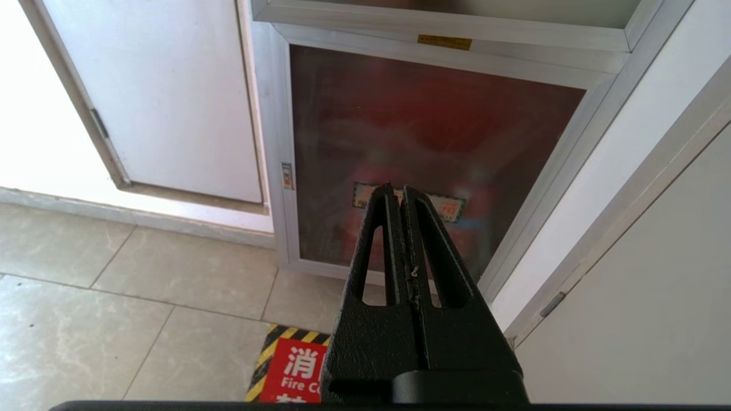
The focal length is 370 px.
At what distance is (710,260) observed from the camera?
466mm

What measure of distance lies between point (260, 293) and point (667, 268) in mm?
1138

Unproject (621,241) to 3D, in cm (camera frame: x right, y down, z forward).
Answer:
(44.4, 5.5, 64.1)

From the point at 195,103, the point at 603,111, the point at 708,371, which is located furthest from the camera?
the point at 195,103

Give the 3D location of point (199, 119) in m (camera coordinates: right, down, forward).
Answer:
(-0.490, -0.267, 1.088)

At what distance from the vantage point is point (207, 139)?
3.731 feet

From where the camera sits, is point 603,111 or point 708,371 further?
point 603,111

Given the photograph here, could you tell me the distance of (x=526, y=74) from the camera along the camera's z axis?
2.133ft

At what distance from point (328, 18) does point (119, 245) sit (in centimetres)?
124.3

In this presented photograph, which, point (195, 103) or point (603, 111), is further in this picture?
point (195, 103)

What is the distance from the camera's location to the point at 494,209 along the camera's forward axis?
89.2cm

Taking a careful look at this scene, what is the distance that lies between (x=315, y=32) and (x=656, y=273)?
2.195 ft

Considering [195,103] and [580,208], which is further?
[195,103]

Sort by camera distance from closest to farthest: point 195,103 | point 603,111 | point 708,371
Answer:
point 708,371 < point 603,111 < point 195,103

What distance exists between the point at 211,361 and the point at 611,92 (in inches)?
47.88

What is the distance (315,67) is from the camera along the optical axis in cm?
70.0

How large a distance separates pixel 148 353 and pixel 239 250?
438 millimetres

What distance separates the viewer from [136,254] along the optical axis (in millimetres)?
1343

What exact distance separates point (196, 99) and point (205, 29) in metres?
0.213

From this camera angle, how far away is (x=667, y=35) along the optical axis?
55.9 cm

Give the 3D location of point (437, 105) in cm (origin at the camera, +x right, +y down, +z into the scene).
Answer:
(13.8, -20.2, 72.1)

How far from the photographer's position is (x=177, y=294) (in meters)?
1.260

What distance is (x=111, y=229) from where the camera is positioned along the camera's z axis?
1.399 meters
